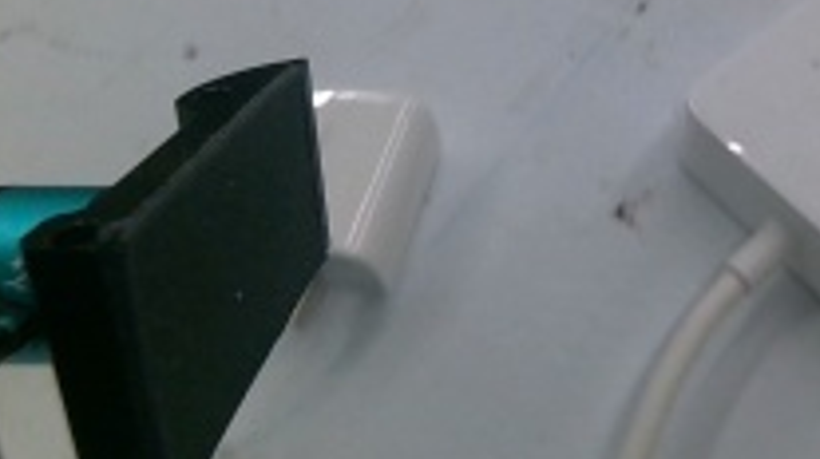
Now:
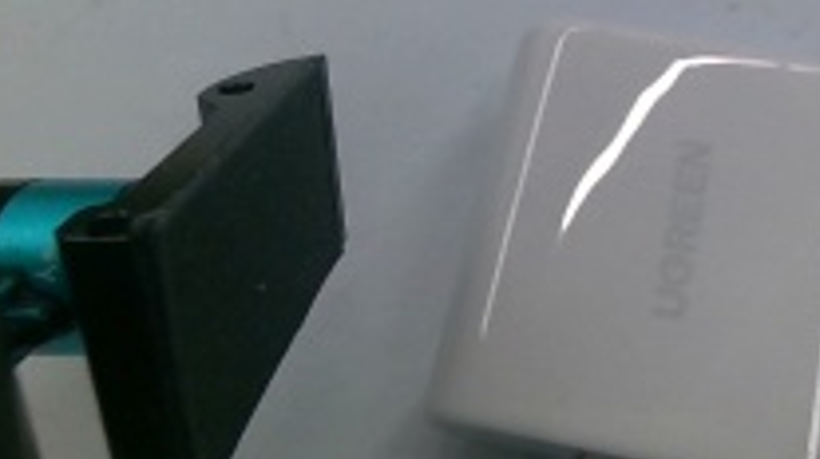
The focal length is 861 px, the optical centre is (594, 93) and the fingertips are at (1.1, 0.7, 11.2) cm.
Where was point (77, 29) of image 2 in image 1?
[95, 99]
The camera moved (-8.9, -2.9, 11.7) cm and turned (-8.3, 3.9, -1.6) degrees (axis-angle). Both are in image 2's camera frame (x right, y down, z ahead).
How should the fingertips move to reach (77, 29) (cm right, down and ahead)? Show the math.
Match in image 1: (95, 99)
Lens distortion: small
With the camera's turn undone = (95, 99) rotated by (8.3, -3.9, 1.6) degrees = (9, -45)
Parallax in y = -45 - 29 = -74 px
Pixels from centre = -45 - 93 = -138 px
Depth = (focal length × move down - pixels from centre × move ahead) / parallax = (861 × (-2.9) - (-138) × 11.7) / (-74) = (-2496.9 - (-1614.6)) / (-74) = -882.3 / (-74) = 11.9 cm
Right of the camera = (x - centre x) × depth / focal length = (77 - 594) × 11.9 / 861 = -7.1 cm
Down from the camera = (y - centre y) × depth / focal length = (29 - 93) × 11.9 / 861 = -0.9 cm
From the fingertips = (right, down, depth) - fingertips = (-7.1, -0.9, 11.9) - (1.1, 0.7, 11.2) = (-8.2, -1.6, 0.7) cm
Would the fingertips close on that exact spot? no
